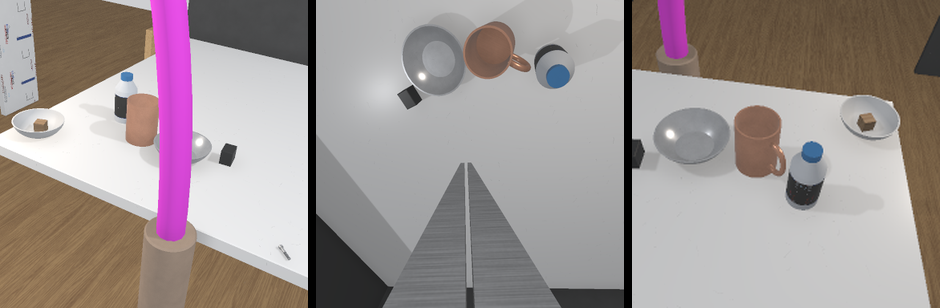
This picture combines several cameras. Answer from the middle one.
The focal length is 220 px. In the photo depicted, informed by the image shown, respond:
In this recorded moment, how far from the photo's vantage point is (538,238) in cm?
68.3

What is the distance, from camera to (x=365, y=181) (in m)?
0.704

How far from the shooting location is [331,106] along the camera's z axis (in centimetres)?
56.7

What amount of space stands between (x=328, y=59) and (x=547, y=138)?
53.1 centimetres

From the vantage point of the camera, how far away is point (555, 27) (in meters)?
0.374

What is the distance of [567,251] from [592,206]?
0.666 feet

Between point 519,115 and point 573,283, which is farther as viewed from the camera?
point 573,283

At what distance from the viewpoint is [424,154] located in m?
0.592

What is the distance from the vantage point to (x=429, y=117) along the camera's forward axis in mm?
524

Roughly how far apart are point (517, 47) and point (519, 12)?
0.055 m

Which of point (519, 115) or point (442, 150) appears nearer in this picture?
point (519, 115)

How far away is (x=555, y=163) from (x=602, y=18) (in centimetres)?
29.5

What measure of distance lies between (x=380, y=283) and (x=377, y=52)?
1.069 m

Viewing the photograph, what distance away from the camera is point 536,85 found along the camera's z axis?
17.09 inches

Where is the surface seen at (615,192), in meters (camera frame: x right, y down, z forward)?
(0.350, 0.091, 0.534)

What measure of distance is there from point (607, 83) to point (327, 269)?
1.106 m

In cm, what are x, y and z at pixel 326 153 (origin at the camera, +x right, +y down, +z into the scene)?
(-44.0, -0.3, 66.9)

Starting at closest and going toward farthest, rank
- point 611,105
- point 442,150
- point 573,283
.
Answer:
point 611,105 < point 442,150 < point 573,283

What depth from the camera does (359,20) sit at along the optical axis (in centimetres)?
43.2

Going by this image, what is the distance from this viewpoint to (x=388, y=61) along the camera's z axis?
18.41 inches

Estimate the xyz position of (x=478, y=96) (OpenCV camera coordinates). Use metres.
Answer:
(0.018, -0.125, 0.470)

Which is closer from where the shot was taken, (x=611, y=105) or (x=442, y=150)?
(x=611, y=105)

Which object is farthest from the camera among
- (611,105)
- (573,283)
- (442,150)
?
(573,283)
